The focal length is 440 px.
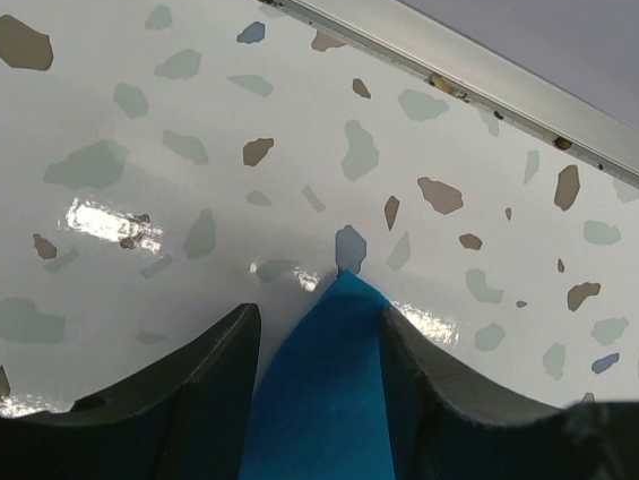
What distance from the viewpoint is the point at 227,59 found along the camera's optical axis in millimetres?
152

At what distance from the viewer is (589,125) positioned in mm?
203

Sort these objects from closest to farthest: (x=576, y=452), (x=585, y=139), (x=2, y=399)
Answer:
(x=576, y=452) < (x=2, y=399) < (x=585, y=139)

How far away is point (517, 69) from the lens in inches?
7.63

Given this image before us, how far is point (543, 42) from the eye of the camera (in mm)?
181

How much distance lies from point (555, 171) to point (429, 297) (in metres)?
0.079

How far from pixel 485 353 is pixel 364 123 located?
0.103m

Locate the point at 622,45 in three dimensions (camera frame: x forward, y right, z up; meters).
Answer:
(0.169, 0.122, 0.078)

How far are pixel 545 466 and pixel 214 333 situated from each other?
0.090 meters

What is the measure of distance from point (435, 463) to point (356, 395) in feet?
0.320

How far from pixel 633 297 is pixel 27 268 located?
0.240m

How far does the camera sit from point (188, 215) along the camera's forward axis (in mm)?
149

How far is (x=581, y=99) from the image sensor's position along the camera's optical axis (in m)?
0.199

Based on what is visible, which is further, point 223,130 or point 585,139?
point 585,139

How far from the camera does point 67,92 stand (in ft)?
0.464

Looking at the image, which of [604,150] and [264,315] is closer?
[264,315]

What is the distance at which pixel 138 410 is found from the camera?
0.068m

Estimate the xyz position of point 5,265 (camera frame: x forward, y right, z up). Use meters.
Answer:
(0.137, -0.095, -0.008)

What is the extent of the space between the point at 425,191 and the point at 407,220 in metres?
0.013

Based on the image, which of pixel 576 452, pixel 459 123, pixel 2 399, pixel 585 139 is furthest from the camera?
pixel 585 139

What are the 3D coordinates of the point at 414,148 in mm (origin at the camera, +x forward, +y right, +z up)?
(168, 37, 35)

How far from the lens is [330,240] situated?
0.161 metres

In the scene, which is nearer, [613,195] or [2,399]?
[2,399]
